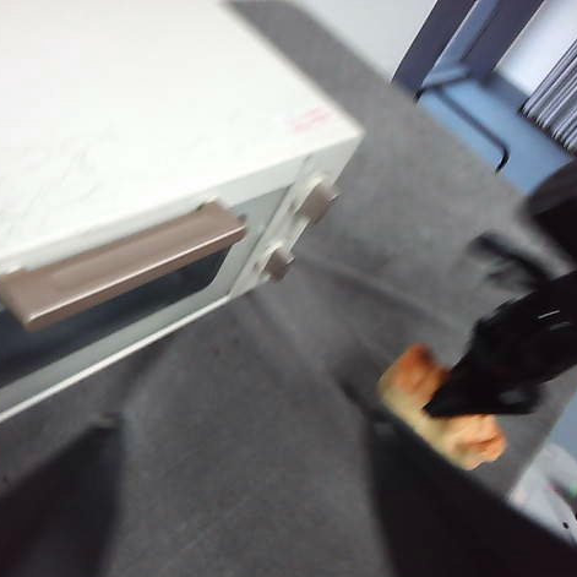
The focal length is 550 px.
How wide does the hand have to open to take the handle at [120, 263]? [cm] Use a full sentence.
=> The true width of the handle at [120, 263] is 2.6 centimeters.
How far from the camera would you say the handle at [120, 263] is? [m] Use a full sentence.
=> Looking through the camera, the handle at [120, 263] is about 0.266 meters away.
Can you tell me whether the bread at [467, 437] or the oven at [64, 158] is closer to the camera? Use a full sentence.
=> When the bread at [467, 437] and the oven at [64, 158] are compared by distance to the camera, the closer is the oven.
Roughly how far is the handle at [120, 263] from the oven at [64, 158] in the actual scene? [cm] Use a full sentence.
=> distance from the handle at [120, 263] to the oven at [64, 158] is roughly 6.2 centimeters
